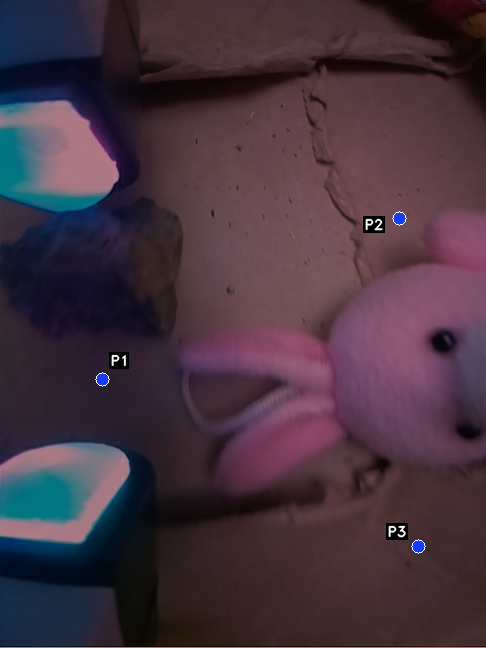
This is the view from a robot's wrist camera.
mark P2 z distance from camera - 8.1 centimeters
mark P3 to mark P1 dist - 8.7 centimeters
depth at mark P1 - 7.8 centimeters
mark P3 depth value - 7.6 centimeters
